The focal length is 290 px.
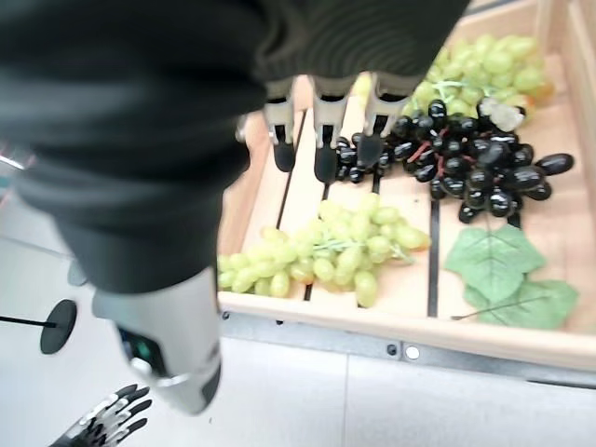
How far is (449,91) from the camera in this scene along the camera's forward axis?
1.038 ft

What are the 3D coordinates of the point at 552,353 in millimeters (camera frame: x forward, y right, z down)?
(169, 155, 66)

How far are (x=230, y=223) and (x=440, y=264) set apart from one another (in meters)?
0.275

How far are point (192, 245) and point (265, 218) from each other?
371 millimetres

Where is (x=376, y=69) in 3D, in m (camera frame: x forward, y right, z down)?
(0.074, 0.023, -0.042)

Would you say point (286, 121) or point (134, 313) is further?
point (286, 121)

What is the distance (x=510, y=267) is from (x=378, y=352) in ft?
0.471

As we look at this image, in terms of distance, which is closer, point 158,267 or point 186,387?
point 158,267

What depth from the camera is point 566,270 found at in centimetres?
23.0

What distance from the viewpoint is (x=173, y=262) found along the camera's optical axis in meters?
0.069

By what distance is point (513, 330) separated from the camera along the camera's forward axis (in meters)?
0.169

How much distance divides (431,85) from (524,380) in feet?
0.991

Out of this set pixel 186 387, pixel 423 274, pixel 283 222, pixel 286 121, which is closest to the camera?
pixel 186 387

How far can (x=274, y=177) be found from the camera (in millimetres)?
466

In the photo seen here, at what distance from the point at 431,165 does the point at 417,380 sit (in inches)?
8.44

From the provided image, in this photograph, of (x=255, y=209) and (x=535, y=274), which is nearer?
(x=535, y=274)

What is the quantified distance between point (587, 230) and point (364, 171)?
210 millimetres

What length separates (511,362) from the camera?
250 millimetres

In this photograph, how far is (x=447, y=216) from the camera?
297mm

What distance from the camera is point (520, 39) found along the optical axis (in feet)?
0.940

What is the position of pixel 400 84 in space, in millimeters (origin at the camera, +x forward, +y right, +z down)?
(93, 37, -49)

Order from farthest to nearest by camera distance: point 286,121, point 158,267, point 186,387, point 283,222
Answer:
1. point 283,222
2. point 286,121
3. point 186,387
4. point 158,267

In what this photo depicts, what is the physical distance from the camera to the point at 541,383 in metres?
0.239
